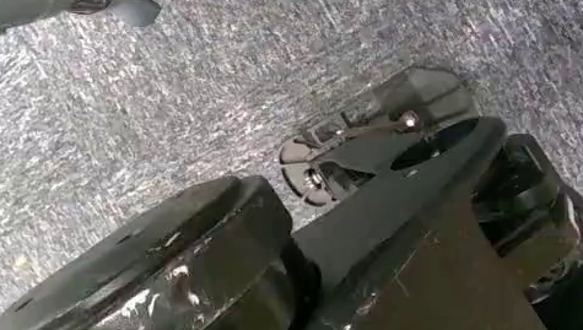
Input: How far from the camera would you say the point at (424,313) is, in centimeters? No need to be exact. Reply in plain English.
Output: Around 17 cm.
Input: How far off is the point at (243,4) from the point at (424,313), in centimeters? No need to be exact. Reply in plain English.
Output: Roughly 57 cm.
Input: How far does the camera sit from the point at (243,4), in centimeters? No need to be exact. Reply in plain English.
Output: 67 cm.
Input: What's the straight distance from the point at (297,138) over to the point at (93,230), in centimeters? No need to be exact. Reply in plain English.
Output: Close to 39 cm.
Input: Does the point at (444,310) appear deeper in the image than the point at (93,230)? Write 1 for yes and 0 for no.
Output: 0
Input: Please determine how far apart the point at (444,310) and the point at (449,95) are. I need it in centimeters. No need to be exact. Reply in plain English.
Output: About 49 cm, straight-line.
